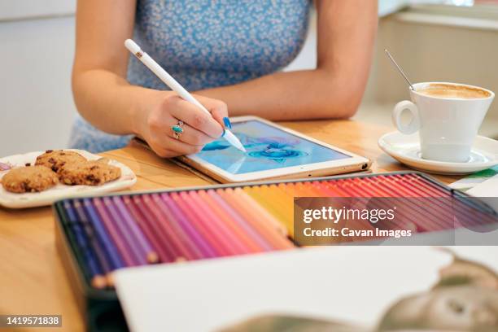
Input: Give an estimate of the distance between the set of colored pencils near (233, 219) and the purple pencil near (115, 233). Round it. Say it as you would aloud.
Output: eleven centimetres
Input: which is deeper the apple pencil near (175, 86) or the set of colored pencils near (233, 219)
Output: the apple pencil
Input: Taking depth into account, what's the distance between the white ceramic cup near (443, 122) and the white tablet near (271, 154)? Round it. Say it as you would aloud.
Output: twenty centimetres
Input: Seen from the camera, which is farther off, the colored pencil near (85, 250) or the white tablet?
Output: the white tablet
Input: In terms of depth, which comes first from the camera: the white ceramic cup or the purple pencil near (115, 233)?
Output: the purple pencil
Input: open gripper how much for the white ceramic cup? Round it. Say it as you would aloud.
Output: nine centimetres
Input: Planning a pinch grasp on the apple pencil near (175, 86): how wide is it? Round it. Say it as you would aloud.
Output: one centimetre
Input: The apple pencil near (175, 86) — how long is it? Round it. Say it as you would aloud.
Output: nineteen centimetres
